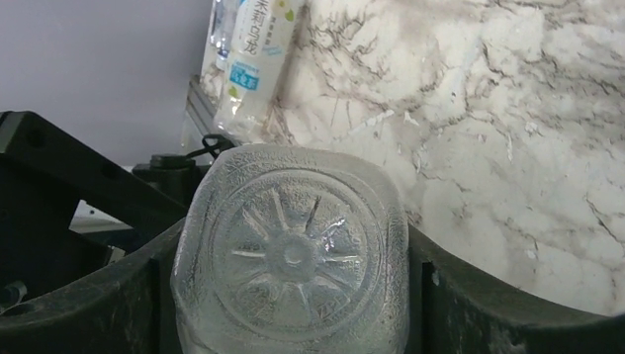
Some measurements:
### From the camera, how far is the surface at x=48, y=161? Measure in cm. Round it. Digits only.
18

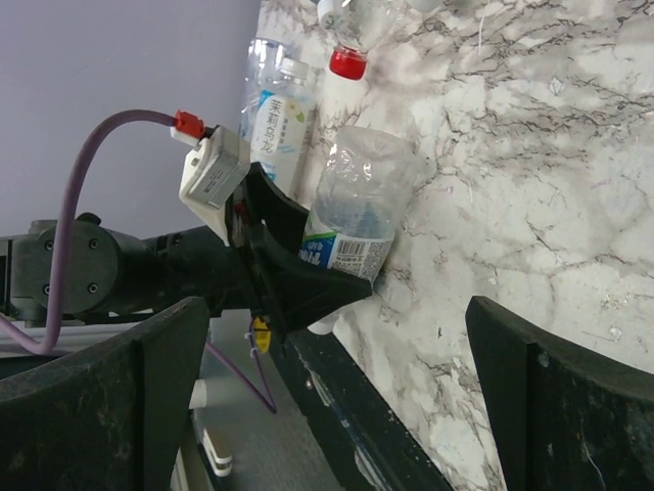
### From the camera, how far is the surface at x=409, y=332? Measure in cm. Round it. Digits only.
36

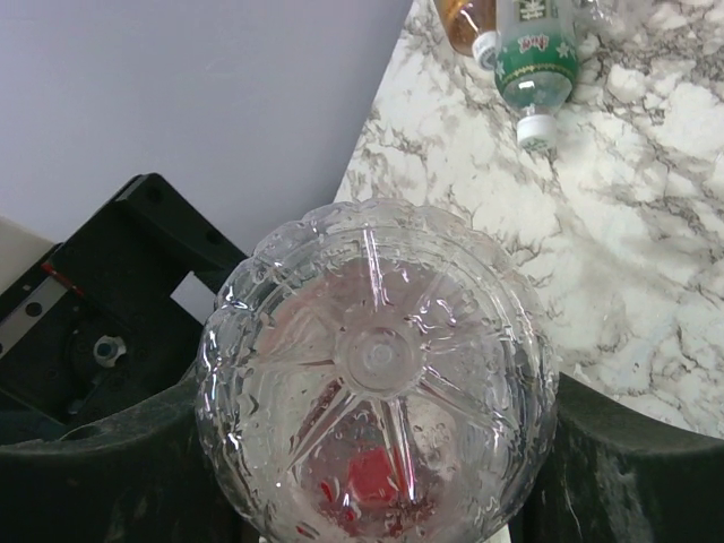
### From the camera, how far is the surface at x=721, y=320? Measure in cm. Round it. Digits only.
27

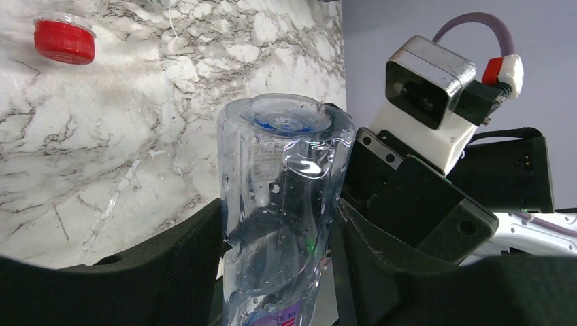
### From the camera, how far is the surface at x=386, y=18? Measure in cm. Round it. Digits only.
76

